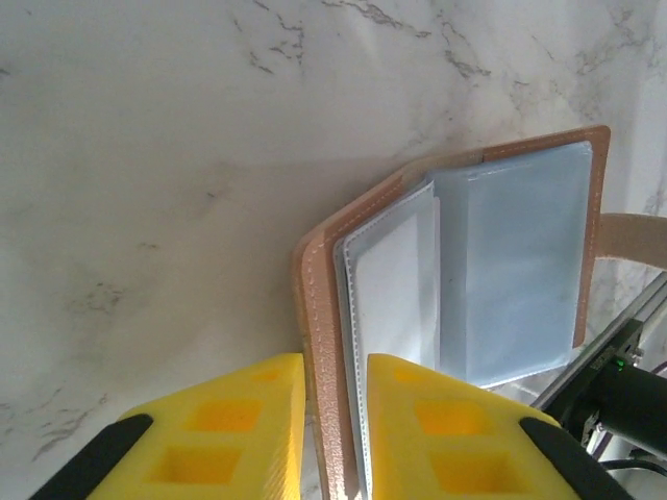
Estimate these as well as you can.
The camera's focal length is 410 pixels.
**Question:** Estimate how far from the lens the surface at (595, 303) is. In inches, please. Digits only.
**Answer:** 13

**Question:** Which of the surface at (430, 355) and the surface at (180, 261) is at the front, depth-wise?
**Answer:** surface at (180, 261)

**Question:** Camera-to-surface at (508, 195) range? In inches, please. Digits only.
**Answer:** 6

